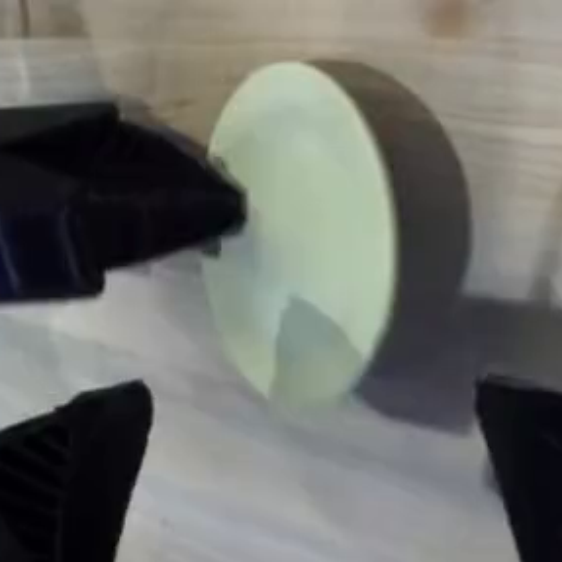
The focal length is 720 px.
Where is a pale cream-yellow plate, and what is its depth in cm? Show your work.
Position in the image: (302, 275)
Opposite edges: (300, 63), (300, 404)
Apparent size = 404 − 63 = 341 px
Actual size ≈ 11.1 cm
Distance from the camera = focal length × actual size / apparent size = 720 × 11.1 / 341 = 23.4 cm
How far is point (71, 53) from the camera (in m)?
0.31
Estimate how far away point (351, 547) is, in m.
0.30
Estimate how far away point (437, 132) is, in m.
0.23
